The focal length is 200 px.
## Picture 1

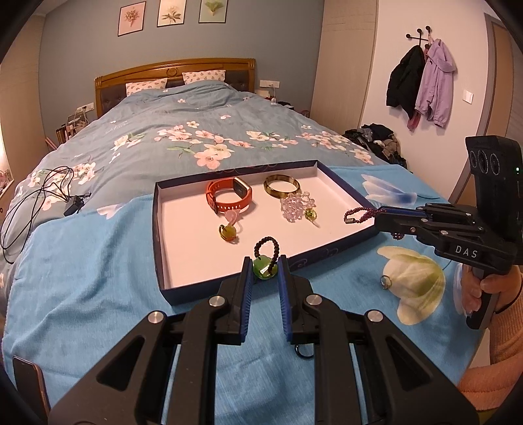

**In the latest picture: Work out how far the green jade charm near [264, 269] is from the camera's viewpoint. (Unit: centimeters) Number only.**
12.5

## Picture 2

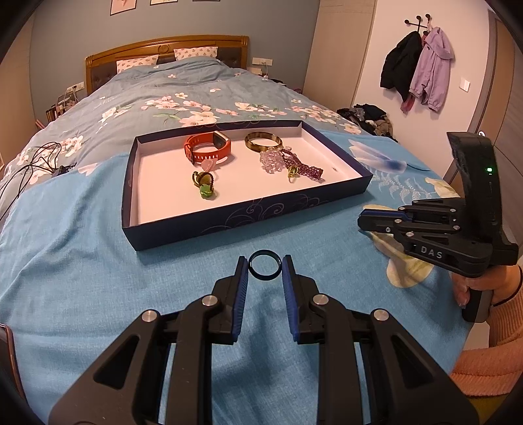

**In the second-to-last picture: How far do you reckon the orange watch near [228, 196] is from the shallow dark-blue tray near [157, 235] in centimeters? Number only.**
13.5

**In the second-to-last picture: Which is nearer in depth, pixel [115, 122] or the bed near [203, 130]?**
bed near [203, 130]

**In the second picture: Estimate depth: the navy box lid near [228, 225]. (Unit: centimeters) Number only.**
18.5

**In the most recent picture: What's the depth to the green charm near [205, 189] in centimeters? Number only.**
21.0

